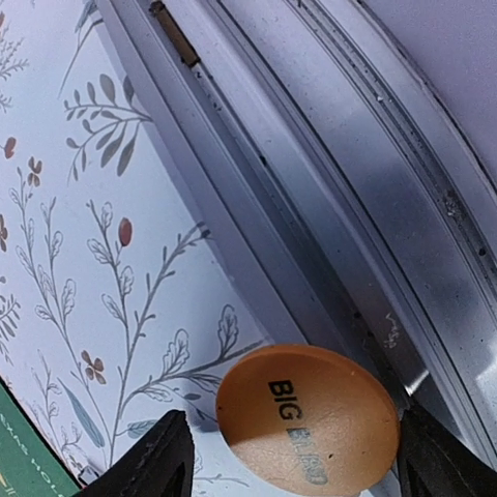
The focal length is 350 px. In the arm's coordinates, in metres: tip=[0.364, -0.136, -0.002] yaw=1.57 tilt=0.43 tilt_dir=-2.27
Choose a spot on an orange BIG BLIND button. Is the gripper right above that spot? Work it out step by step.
Orange BIG BLIND button: pixel (307, 418)
Going straight down, the gripper lands at: (294, 427)
Offset right in the picture ≈ 0.008 m
Offset up in the picture ≈ 0.015 m
Picture right, in the arm's axes = (cos(yaw), sin(yaw)) = (cos(1.57), sin(1.57)) = (0.001, 1.000)
Picture up, in the arm's axes = (-sin(yaw), cos(yaw)) = (-1.000, 0.001)
Move = offset right * picture right + offset up * picture up = 0.008 * (0.001, 1.000) + 0.015 * (-1.000, 0.001) = (-0.015, 0.008) m
Goal = tip + move = (0.364, -0.136) + (-0.015, 0.008) = (0.349, -0.128) m
Distance to move = sqrt((-0.015)^2 + 0.008^2) = 0.017 m
Lined up (within 0.02 m)? 0.017 < 0.02, so yes
